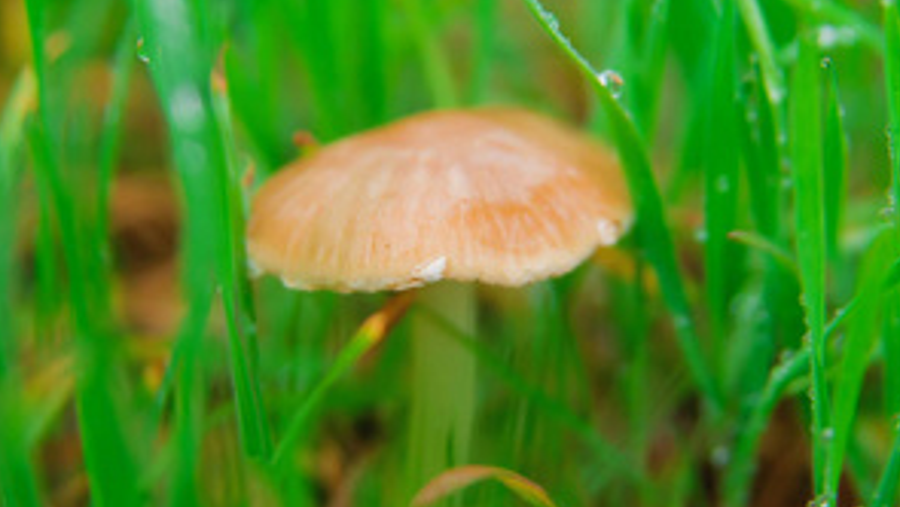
Let me know the depth of the grass blade with dew @ x=816, y=322. (in millimetres) Roughly is fine.
=> 128
Which sits in front relative to the camera, the green grass blade @ x=617, y=123 or pixel x=187, y=129?
=> pixel x=187, y=129
ok so pixel x=446, y=166 and pixel x=343, y=447, which one is further away from the camera in this shot
=> pixel x=343, y=447
What's the range from the camera to the mushroom stem @ x=443, y=380? (in millimetres) Roughly is fine.
=> 160
Can you tell if the brown mushroom cap @ x=440, y=203 is more than 320 mm away from the camera?
=> nope
Using depth, how far is the green grass blade @ x=617, y=123 from the brown mushroom cap @ x=440, y=203? (in millimetres) Roughly is fine.
=> 17
I'd like the distance from the camera to pixel x=361, y=32. (in millimetres) Roughly is fine.
=> 172
Checking: how far is the grass blade with dew @ x=816, y=322 from the mushroom stem @ x=443, y=380? (in millimetres) Roughly is fine.
=> 45
